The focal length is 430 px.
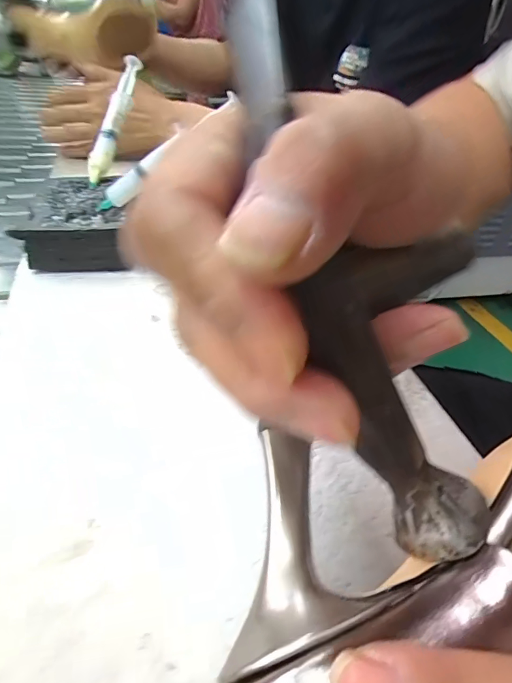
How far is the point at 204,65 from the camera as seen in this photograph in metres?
0.79

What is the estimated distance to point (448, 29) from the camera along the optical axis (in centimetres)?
50.2

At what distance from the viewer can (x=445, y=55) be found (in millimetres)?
520

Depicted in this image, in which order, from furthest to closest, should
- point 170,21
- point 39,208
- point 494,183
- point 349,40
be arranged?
point 170,21
point 349,40
point 39,208
point 494,183

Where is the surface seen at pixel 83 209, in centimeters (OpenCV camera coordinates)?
(-14.2, -10.9, 35.5)

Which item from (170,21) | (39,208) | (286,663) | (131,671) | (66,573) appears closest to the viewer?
(286,663)

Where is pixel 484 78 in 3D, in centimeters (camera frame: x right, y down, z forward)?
(16.2, -18.6, 30.4)

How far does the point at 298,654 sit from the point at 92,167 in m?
0.41

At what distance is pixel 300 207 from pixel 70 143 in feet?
1.87

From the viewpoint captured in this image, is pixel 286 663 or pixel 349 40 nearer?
pixel 286 663

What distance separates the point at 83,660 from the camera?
0.14 meters

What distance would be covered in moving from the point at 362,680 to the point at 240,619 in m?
0.08

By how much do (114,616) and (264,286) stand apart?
139mm

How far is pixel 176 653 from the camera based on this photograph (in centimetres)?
14.7

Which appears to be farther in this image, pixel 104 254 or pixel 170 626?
pixel 104 254

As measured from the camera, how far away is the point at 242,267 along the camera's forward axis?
0.08 m

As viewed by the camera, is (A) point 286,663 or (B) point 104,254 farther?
(B) point 104,254

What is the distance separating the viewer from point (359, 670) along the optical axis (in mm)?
93

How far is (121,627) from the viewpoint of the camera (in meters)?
0.15

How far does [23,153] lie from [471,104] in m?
0.72

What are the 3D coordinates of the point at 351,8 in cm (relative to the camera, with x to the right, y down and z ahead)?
(13.1, -45.8, 59.1)

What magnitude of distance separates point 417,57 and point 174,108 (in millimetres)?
294

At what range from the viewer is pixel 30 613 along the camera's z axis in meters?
0.15
